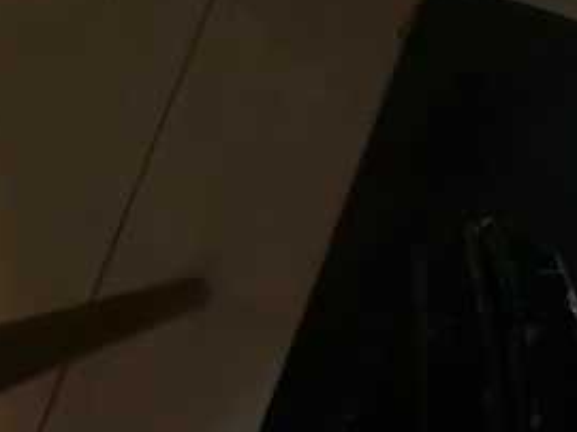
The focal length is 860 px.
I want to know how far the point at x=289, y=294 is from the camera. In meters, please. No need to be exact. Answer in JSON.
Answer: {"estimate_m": 0.79}
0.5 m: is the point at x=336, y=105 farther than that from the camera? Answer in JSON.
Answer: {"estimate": true}
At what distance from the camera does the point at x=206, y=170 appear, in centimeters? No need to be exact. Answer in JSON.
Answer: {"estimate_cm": 83}
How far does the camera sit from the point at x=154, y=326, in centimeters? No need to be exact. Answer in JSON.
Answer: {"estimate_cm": 75}
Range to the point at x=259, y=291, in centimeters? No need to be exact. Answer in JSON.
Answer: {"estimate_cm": 80}
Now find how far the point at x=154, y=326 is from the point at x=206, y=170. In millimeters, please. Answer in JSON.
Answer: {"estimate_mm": 163}
